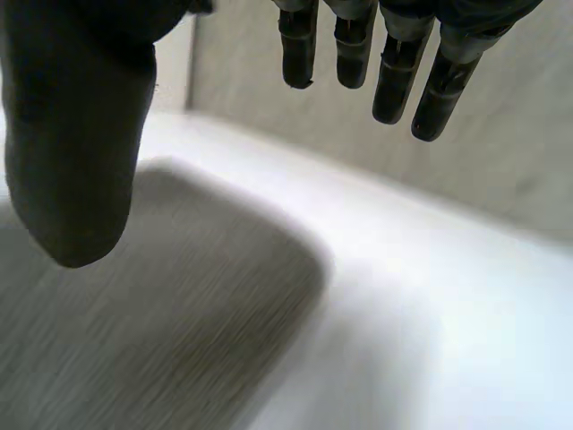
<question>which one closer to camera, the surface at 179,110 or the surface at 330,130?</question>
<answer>the surface at 330,130</answer>
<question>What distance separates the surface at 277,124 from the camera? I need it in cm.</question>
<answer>79.3 centimetres</answer>
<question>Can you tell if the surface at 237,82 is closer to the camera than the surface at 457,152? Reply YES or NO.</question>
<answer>NO</answer>
